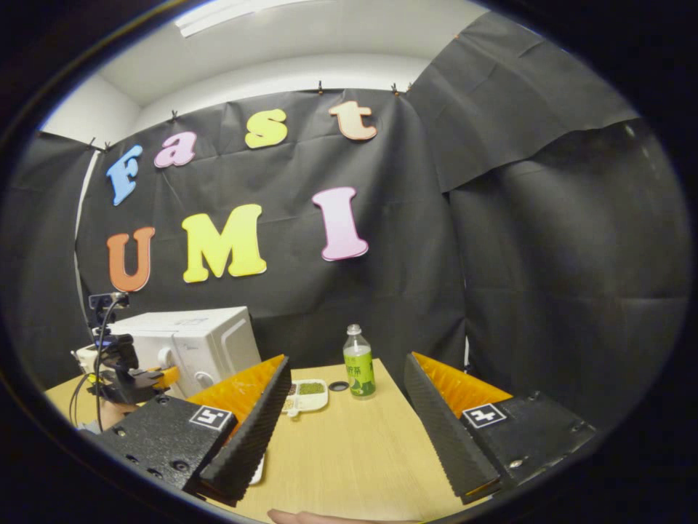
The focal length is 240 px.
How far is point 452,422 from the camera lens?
65 mm

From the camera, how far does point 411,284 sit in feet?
2.71

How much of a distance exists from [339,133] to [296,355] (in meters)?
1.02

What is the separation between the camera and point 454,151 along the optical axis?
0.72 meters

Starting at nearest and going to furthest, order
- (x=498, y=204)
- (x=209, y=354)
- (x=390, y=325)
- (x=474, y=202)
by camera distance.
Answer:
(x=209, y=354)
(x=498, y=204)
(x=474, y=202)
(x=390, y=325)

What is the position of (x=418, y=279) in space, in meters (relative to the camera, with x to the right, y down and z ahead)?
(0.254, 0.070, 0.824)

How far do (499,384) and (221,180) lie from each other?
1.36 m

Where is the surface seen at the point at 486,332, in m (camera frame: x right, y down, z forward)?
(0.485, 0.274, 0.685)

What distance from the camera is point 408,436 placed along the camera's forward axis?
11.72 inches

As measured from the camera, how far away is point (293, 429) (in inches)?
13.79

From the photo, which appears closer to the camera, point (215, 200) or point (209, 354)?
point (209, 354)

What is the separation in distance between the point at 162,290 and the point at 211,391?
3.009 ft

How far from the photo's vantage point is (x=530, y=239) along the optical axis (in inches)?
19.49

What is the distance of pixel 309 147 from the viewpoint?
838 millimetres

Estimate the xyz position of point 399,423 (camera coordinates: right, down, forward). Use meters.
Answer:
(0.103, 0.355, 0.344)

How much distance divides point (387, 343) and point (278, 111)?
1.22 meters

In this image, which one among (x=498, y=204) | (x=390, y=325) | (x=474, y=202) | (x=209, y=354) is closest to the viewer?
(x=209, y=354)

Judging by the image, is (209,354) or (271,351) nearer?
(209,354)

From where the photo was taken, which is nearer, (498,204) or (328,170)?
(498,204)

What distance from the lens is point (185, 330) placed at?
37.7 centimetres

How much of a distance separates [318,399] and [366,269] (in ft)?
1.67

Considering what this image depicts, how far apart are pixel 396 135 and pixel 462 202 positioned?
44.8cm

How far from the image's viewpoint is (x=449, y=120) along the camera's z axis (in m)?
0.69
